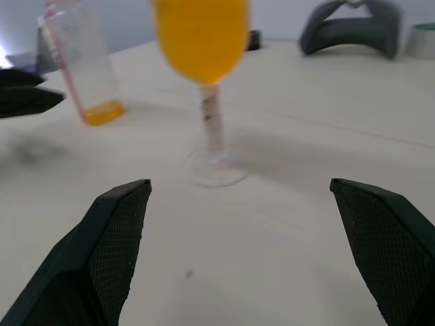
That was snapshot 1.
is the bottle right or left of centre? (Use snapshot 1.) Left.
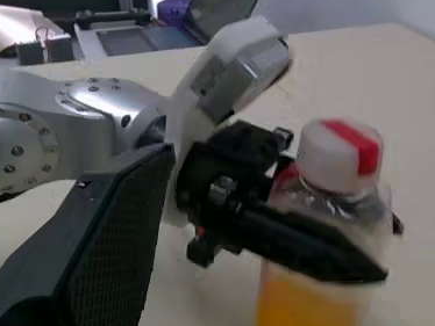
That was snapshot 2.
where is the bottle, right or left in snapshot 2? Right.
